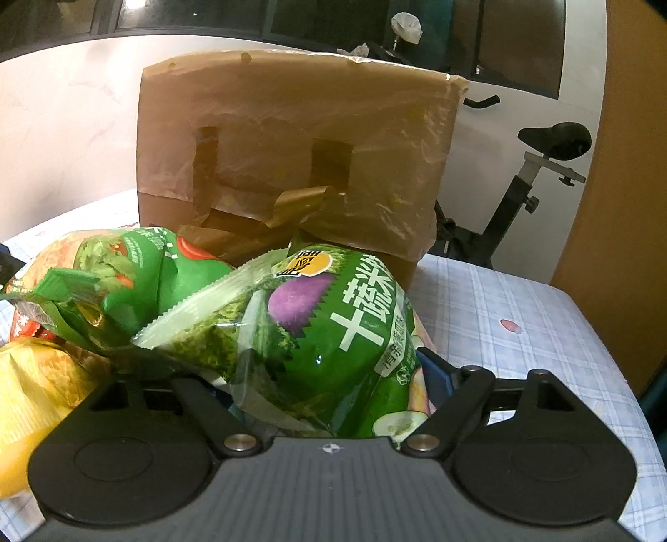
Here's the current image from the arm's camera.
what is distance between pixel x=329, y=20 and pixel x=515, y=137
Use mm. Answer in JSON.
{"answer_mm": 1109}
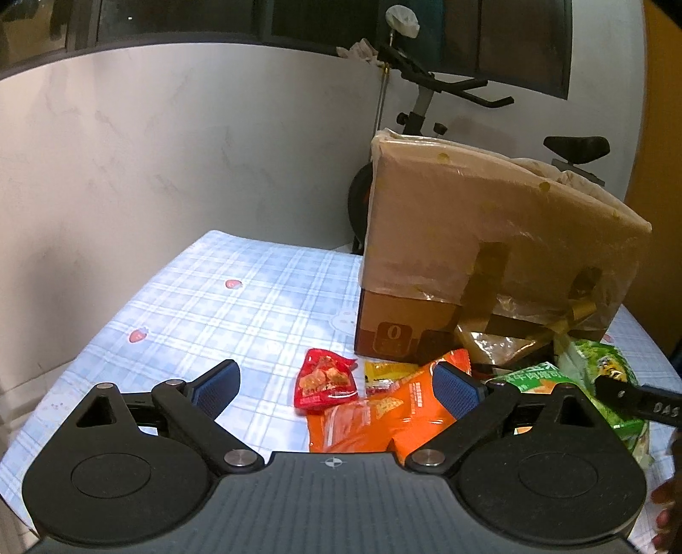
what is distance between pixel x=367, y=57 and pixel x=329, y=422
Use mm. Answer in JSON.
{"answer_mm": 1610}
